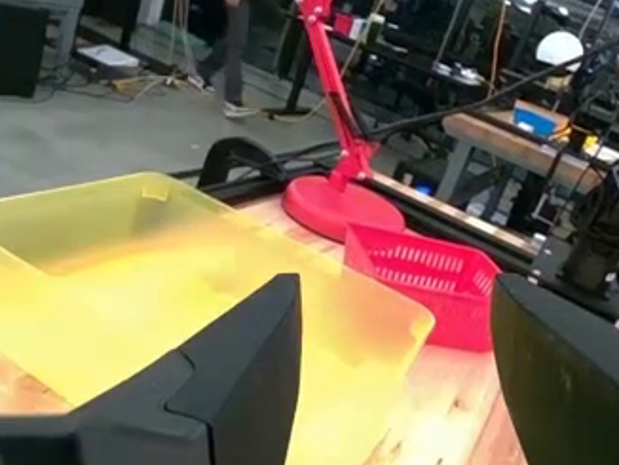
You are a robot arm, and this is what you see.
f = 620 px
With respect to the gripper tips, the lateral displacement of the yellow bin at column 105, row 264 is 18.6 cm to the left.
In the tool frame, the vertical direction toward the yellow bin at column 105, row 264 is down.
